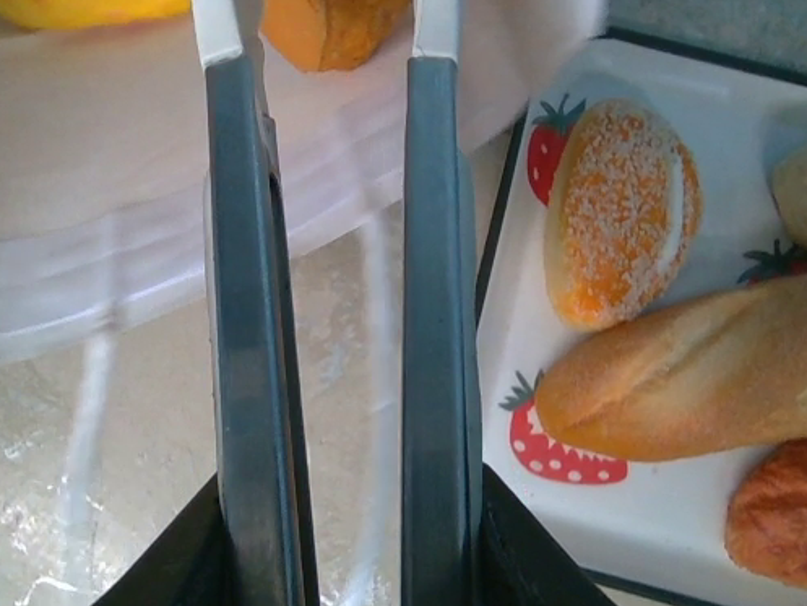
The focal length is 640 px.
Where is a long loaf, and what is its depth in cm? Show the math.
Position in the image: (759, 364)
Edges: (693, 300), (721, 449)
Span in the image = √((721 − 693)² + (449 − 300)²) = 152 px
Physical span ≈ 6.4 cm
Distance from the camera = focal length × physical span / span in the image = 640 × 6.4 / 152 = 26.9 cm
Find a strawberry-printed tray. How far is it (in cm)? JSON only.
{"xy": [635, 522], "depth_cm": 30.1}
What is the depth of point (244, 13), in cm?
10.2
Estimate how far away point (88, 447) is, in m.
0.313
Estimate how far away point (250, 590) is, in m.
0.073
